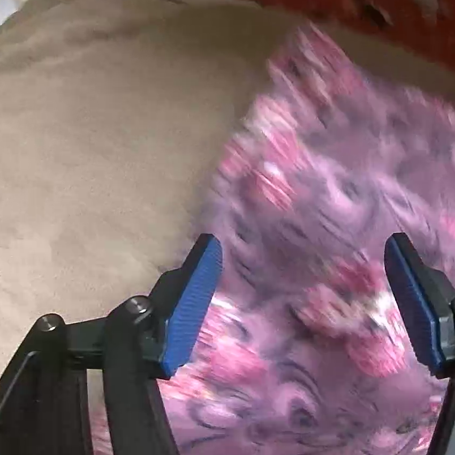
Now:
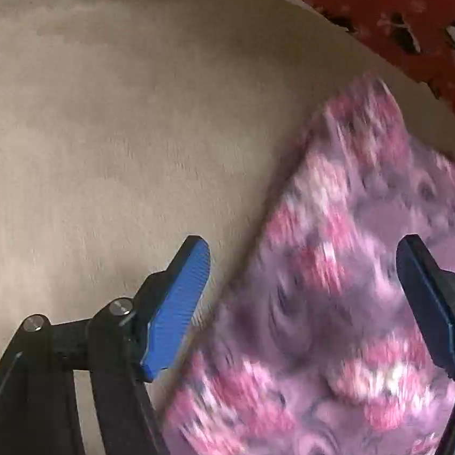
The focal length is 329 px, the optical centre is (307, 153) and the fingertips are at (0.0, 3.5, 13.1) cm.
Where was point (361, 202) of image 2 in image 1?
[316, 133]
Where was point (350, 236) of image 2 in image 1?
[299, 157]
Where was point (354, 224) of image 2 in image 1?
[304, 148]
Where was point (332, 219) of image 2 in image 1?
[276, 142]
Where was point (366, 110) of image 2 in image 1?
[304, 54]
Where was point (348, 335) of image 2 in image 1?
[307, 255]
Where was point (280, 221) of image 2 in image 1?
[229, 153]
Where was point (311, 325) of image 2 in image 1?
[267, 247]
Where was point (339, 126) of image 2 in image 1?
[283, 73]
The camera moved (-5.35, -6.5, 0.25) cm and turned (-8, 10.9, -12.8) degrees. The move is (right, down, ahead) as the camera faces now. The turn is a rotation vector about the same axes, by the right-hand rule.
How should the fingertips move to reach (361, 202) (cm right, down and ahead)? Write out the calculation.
In image 1: (316, 133)
Lens distortion: small
With the camera's turn undone = (316, 133) rotated by (8, -10.9, 12.8) degrees = (263, 81)
Shift in y = 81 - 202 = -121 px
Pixels from centre = 81 - 153 = -72 px
Depth = (focal length * move down - pixels from centre * move ahead) / shift = (329 * (-6.5) - (-72) * 0.25) / (-121) = (-2138.5 - (-18)) / (-121) = -2120.5 / (-121) = 17.5 cm
Right of the camera = (x - centre x) * depth / focal length = (361 - 307) * 17.5 / 329 = 2.9 cm
Down from the camera = (y - centre y) * depth / focal length = (202 - 153) * 17.5 / 329 = 2.6 cm
From the fingertips = (right, down, depth) - fingertips = (2.9, 2.6, 17.5) - (0.0, 3.5, 13.1) = (2.9, -0.9, 4.4) cm
If I closed now, would that point be between the fingertips? no
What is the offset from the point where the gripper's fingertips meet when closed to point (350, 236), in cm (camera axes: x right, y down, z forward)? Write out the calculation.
In image 1: (299, 157)
Lens distortion: small
With the camera's turn undone = (299, 157) rotated by (8, -10.9, 12.8) degrees = (240, 102)
Shift in y = 102 - 236 = -134 px
Pixels from centre = 102 - 153 = -51 px
Depth = (focal length * move down - pixels from centre * move ahead) / shift = (329 * (-6.5) - (-51) * 0.25) / (-134) = (-2138.5 - (-12.75)) / (-134) = -2125.75 / (-134) = 15.9 cm
Right of the camera = (x - centre x) * depth / focal length = (350 - 307) * 15.9 / 329 = 2.1 cm
Down from the camera = (y - centre y) * depth / focal length = (236 - 153) * 15.9 / 329 = 4.0 cm
From the fingertips = (right, down, depth) - fingertips = (2.1, 4.0, 15.9) - (0.0, 3.5, 13.1) = (2.1, 0.5, 2.8) cm
If I closed now, would that point be between the fingertips? no
